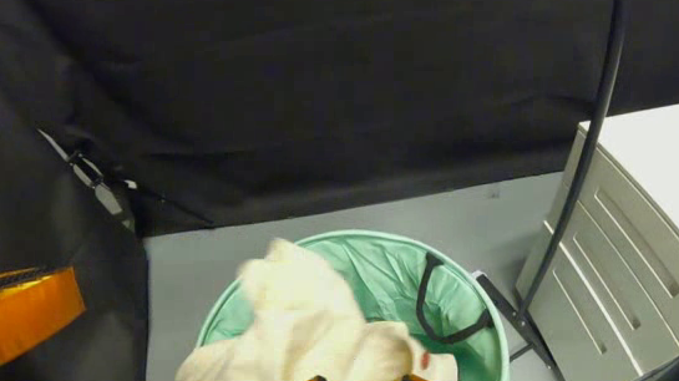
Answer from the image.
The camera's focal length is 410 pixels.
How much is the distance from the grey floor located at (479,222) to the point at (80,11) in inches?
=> about 43.8 inches
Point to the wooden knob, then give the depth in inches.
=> No wooden knob in view, so I can't say.
